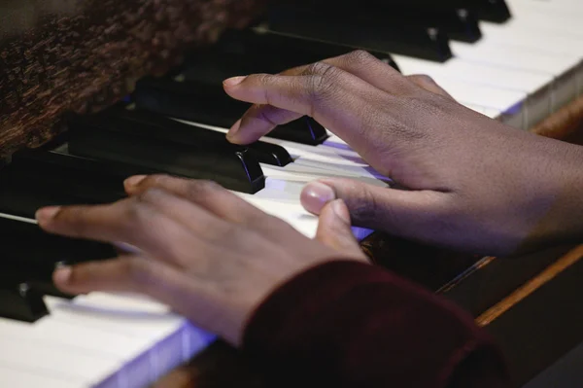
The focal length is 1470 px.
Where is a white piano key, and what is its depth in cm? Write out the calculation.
Position in the image: (315, 158)
Opposite edges: (175, 119), (383, 177)
Size in the image = √((383 - 175)² + (177 - 119)²) = 216 px
Real size ≈ 8.7 cm
Distance from the camera = focal length × real size / size in the image = 1470 × 8.7 / 216 = 59.2 cm
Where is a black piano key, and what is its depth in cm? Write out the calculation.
Position in the image: (260, 56)
Opposite edges: (185, 64), (389, 54)
Size in the image = √((389 - 185)² + (64 - 54)²) = 204 px
Real size ≈ 9.3 cm
Distance from the camera = focal length × real size / size in the image = 1470 × 9.3 / 204 = 67.0 cm
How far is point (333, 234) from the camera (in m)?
0.518
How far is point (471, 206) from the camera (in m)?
0.548
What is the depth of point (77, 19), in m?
0.604
